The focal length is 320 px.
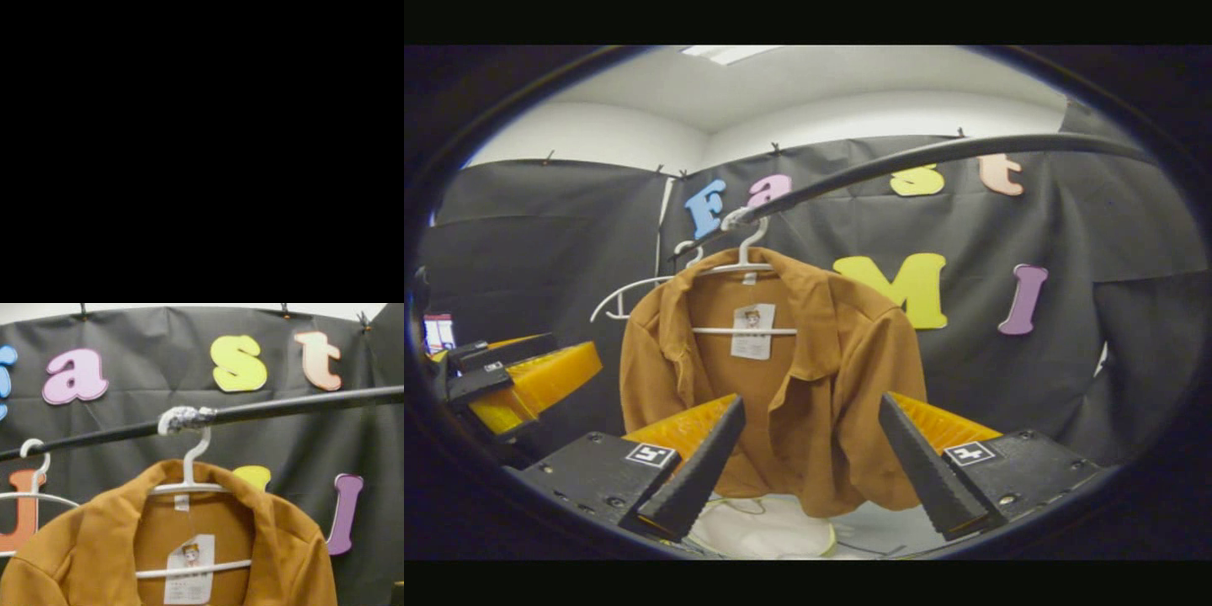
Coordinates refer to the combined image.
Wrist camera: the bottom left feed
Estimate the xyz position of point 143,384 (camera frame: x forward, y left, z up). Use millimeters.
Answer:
(916, 165, 239)

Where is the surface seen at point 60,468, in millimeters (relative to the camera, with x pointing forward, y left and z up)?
(835, 397, -43)

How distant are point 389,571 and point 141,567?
0.919 m

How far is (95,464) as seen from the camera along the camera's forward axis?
33.45 inches

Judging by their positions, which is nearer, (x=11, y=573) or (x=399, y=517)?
(x=11, y=573)

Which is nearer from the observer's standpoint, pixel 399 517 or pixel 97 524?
pixel 97 524

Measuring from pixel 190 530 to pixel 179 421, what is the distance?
0.408ft

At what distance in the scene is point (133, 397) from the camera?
897mm

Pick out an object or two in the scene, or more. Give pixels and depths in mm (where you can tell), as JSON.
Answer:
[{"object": "paper tag", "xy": [189, 590], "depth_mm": 298}, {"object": "black rail", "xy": [282, 405], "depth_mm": 287}, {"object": "white hanger", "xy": [189, 485]}]

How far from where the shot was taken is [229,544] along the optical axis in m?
0.319

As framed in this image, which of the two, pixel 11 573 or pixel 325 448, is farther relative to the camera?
pixel 325 448

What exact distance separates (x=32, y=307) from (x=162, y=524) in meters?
1.609

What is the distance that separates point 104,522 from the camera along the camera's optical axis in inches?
10.18

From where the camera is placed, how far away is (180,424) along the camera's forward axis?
31.7cm

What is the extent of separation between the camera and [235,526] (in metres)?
0.325

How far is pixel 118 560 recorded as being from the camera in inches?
9.81

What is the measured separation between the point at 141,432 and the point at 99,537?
14.4 cm

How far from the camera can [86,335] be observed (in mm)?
931
